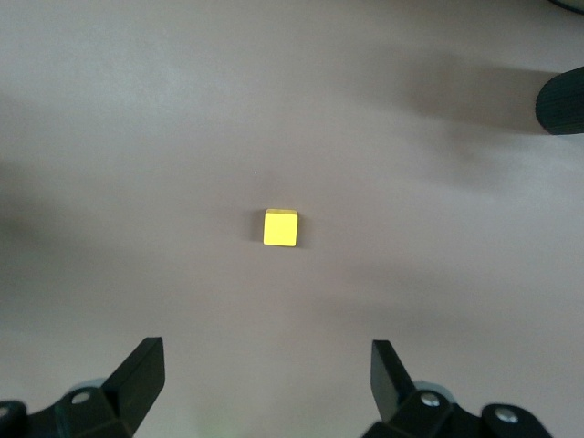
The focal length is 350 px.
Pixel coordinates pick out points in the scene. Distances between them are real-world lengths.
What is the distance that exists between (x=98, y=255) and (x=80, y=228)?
0.053m

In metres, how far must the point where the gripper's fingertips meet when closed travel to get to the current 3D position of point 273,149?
0.435

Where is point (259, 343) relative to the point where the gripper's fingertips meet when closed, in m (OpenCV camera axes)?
(-0.050, 0.157, 0.457)

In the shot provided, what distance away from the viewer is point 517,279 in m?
0.606

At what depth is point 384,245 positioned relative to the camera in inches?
23.34

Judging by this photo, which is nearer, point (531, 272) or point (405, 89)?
point (405, 89)

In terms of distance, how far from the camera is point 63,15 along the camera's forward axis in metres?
0.523

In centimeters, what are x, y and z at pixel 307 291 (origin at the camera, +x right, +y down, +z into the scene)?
(2.3, 12.2, 60.6)

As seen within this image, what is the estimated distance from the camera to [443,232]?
0.590 m

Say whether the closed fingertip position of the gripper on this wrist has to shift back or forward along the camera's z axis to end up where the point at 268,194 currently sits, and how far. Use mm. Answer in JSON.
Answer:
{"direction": "forward", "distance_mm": 412}

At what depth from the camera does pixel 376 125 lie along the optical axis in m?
0.558

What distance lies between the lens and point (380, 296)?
1.996 ft

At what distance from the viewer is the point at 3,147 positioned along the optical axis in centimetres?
55.5

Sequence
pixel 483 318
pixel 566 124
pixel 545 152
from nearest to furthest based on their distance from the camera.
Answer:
1. pixel 566 124
2. pixel 545 152
3. pixel 483 318

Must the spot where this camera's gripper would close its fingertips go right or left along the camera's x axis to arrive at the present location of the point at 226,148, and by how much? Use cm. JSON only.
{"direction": "left", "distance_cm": 9.7}

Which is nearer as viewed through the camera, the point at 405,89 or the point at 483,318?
the point at 405,89

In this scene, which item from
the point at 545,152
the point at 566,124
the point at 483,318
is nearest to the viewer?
the point at 566,124

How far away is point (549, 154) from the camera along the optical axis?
570mm

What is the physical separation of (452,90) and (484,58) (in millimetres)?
67

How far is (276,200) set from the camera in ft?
1.895

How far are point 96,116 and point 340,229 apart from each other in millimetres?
428

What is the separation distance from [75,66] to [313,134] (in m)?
0.380

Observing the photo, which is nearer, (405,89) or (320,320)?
(405,89)

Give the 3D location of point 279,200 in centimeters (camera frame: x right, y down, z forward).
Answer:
(-2.4, -3.3, 57.8)

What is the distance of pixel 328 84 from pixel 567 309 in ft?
1.870

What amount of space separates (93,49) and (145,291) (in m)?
0.391

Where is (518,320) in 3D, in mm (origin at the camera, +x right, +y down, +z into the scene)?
(398, 178, 620)
